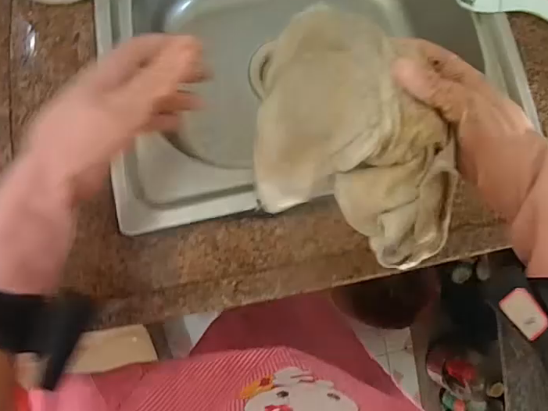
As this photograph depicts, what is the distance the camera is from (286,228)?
441mm

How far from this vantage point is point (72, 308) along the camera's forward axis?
0.30 metres

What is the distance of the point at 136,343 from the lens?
1.01 meters

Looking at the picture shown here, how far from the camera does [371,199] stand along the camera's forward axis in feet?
1.06

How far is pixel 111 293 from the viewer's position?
1.378 ft

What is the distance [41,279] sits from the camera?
26.5cm

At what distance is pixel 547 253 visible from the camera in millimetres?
277

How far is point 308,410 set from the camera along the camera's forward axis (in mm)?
236

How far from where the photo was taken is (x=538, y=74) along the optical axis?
486mm
